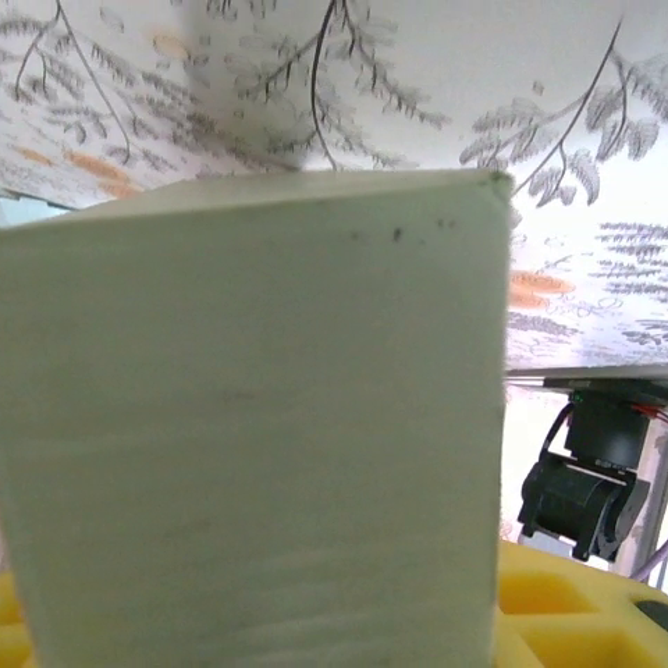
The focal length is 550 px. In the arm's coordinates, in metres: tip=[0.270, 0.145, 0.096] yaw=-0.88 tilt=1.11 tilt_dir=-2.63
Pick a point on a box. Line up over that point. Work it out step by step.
Box: pixel (242, 419)
Going straight down, the gripper lands at: (447, 58)
Gap right in the picture ≈ -0.012 m
Gap up in the picture ≈ 0.045 m (as if seen from straight overhead; perspective puts the point's pixel below the landing spot)
Picture right, in the arm's axes = (cos(yaw), sin(yaw)) = (cos(-0.88), sin(-0.88)) = (0.637, -0.771)
Picture up, in the arm's axes = (-sin(yaw), cos(yaw)) = (0.771, 0.637)
Move = gap right × picture right + gap up × picture up = -0.012 × (0.637, -0.771) + 0.045 × (0.771, 0.637) = (0.027, 0.038) m
Target = tip + move = (0.270, 0.145) + (0.027, 0.038) = (0.297, 0.183) m
Length of the move = √(0.027² + 0.038²) = 0.047 m
Already lined up (within 0.02 m)? 0.047 ≥ 0.02, so no
